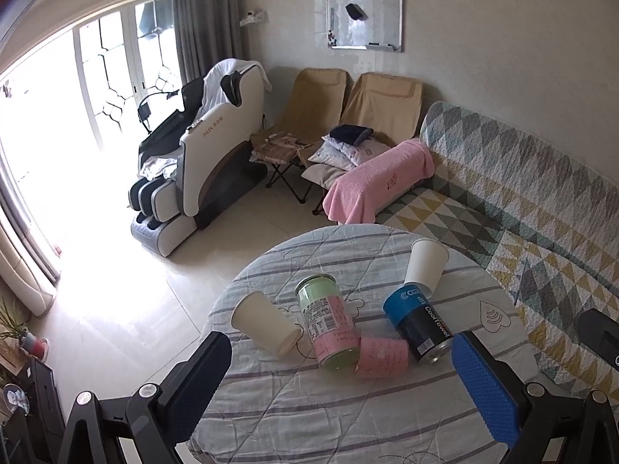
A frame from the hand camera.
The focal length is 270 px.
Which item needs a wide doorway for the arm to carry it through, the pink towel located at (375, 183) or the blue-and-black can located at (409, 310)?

The pink towel

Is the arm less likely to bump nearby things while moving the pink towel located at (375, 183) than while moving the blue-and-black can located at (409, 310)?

No

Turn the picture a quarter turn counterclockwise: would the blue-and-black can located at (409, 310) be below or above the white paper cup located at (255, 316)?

Above

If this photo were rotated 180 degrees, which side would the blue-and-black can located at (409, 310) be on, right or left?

Left

